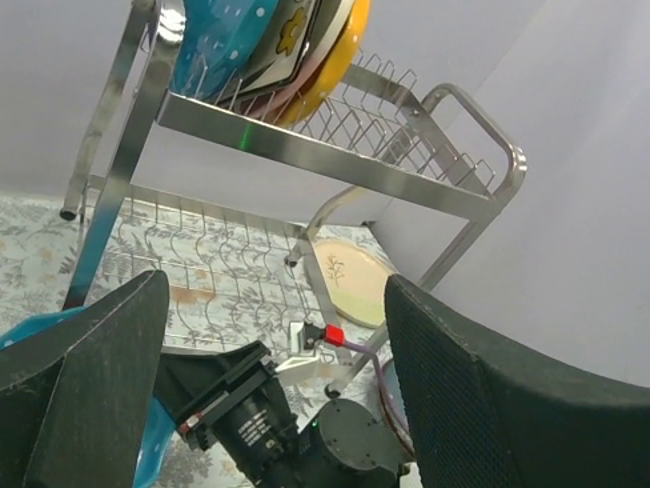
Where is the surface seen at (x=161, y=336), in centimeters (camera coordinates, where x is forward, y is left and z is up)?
(14.1, 4.5, -2.5)

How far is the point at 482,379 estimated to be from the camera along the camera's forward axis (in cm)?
8.0

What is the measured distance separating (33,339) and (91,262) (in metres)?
0.413

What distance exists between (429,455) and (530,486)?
4.3 cm

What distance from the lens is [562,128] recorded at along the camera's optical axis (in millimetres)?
905

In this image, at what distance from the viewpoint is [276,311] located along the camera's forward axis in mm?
822

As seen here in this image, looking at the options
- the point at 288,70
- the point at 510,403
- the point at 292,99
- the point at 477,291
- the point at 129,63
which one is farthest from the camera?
the point at 477,291

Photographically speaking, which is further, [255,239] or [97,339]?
[255,239]

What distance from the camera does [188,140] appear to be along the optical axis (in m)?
0.826

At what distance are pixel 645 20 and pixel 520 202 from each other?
1.082 ft

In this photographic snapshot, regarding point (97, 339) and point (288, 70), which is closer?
point (97, 339)

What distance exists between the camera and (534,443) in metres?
0.064

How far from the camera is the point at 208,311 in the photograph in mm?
747

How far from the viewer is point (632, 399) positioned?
0.063m

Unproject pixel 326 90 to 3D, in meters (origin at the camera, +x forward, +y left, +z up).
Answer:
(0.444, -0.001, 0.132)

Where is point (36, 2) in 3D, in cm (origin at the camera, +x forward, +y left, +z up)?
(57.6, 34.3, 28.8)

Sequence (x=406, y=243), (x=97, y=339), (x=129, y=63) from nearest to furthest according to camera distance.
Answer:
(x=97, y=339), (x=129, y=63), (x=406, y=243)

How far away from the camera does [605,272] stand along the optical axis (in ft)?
2.767

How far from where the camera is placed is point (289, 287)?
2.898 feet

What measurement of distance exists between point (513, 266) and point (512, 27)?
1.410 ft

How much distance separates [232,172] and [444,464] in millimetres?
853

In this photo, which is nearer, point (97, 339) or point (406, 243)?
point (97, 339)

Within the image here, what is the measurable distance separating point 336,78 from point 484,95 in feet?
2.187
